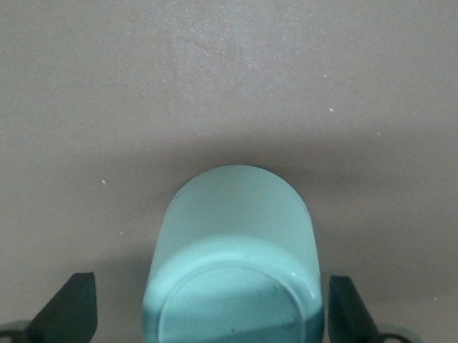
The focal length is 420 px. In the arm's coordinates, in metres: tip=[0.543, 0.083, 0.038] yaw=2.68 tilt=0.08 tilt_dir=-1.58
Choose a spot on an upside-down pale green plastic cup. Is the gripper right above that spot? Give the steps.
Upside-down pale green plastic cup: pixel (232, 293)
Going straight down, the gripper lands at: (216, 288)
Error right in the image ≈ 0.009 m
Error up in the image ≈ 0.017 m
Image right, in the arm's axes = (cos(yaw), sin(yaw)) = (cos(2.68), sin(2.68)) = (-0.895, 0.445)
Image up, in the arm's axes = (-sin(yaw), cos(yaw)) = (-0.445, -0.895)
Move = error right · image right + error up · image up = 0.009 · (-0.895, 0.445) + 0.017 · (-0.445, -0.895) = (-0.016, -0.011) m
Goal = tip + move = (0.543, 0.083) + (-0.016, -0.011) = (0.527, 0.072) m
Distance to move = √((-0.016)² + (-0.011)²) = 0.019 m
Lined up (within 0.02 m)? 0.019 < 0.02, so yes
